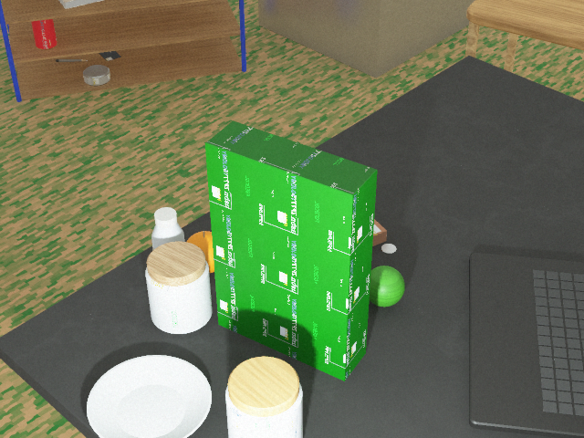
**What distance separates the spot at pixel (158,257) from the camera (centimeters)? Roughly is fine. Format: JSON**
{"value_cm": 125}

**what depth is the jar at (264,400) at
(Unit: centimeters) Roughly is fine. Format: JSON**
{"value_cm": 104}

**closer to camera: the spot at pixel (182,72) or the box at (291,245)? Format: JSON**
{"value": "box at (291,245)"}

